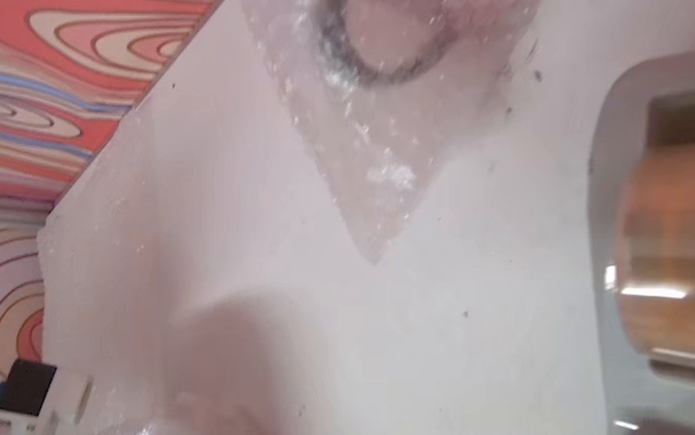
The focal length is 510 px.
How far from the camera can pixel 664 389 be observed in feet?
0.420

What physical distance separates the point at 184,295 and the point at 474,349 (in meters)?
0.294

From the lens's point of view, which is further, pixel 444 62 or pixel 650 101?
pixel 444 62

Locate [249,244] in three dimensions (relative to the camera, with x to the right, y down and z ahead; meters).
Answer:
(-0.067, 0.019, 0.371)

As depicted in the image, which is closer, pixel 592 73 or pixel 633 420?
pixel 633 420

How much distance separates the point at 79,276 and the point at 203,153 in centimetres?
34.3

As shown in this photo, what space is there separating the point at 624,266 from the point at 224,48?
0.388 m

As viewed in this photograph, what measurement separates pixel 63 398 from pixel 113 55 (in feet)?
1.037

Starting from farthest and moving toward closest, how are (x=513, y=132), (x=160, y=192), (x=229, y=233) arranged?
1. (x=160, y=192)
2. (x=229, y=233)
3. (x=513, y=132)

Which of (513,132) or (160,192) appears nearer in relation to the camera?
(513,132)

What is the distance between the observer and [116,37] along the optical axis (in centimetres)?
51.2

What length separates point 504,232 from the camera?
0.695 ft

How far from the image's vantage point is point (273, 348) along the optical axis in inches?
13.05

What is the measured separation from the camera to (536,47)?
0.212 meters

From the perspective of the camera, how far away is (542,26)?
0.211 m

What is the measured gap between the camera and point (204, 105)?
456mm

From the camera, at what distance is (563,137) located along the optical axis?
0.196 metres

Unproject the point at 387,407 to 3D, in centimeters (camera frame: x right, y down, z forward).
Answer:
(2.1, 8.8, 25.0)

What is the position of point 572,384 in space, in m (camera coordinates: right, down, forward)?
(0.084, 0.058, 0.180)

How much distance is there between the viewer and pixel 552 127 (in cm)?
20.1

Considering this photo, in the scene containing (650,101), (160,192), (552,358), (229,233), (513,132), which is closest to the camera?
(650,101)

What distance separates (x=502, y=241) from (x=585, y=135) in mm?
51

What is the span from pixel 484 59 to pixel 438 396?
13.8cm
